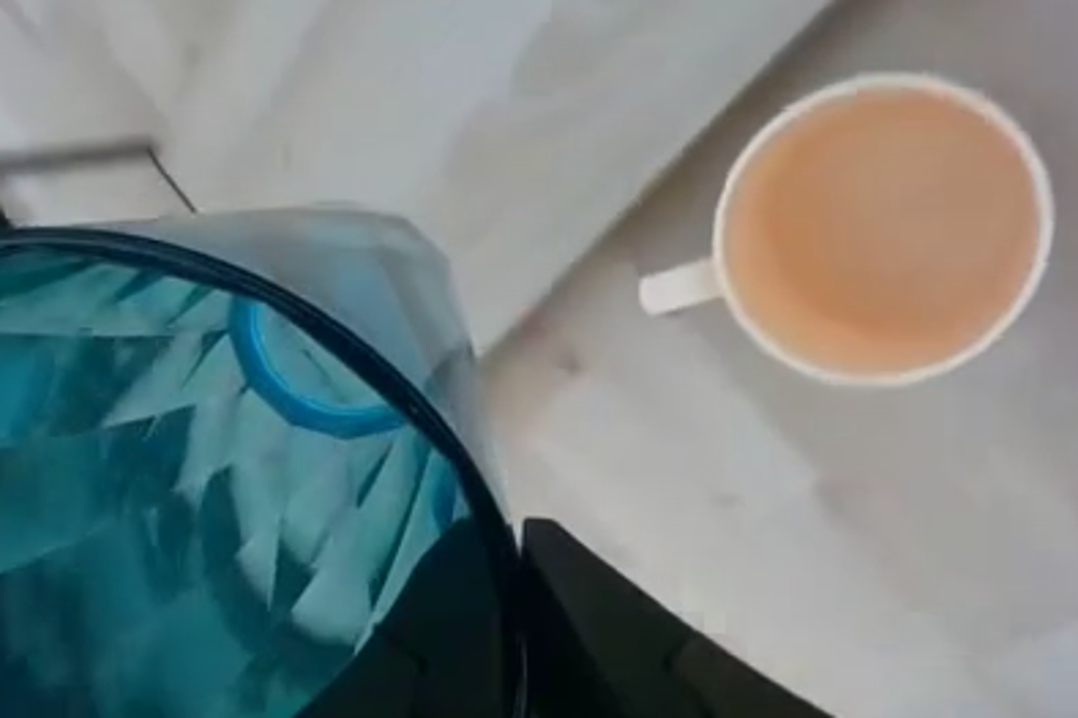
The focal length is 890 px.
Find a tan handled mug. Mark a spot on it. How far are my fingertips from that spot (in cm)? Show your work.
Where the fingertips would meet: at (509, 568), depth ≈ 11.0 cm
Tan handled mug: at (885, 225), depth ≈ 26.8 cm
Forward = object depth - fingertip depth = 26.8 - 11.0 = 15.8 cm
Right of the fingertips ≈ 13.0 cm
Down from the fingertips ≈ -7.7 cm
Distance = sqrt(forward^2 + right^2 + down^2) = sqrt(15.8^2 + 13.0^2 + (-7.7)^2) = 21.9 cm
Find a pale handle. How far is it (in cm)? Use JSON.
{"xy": [678, 290], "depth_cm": 29.0}
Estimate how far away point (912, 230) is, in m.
0.261
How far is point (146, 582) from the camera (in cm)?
15.4
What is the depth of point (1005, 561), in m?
0.326
